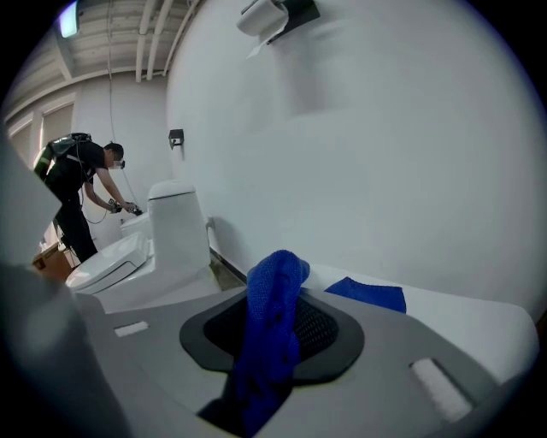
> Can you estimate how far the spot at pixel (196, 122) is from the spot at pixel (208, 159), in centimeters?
29.5 centimeters
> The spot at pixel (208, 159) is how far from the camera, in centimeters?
60.2 centimeters
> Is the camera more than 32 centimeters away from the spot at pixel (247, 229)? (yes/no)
yes
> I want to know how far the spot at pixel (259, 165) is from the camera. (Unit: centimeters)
37.0 centimeters
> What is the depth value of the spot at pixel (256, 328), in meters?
0.069 meters
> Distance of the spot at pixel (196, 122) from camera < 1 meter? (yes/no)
yes
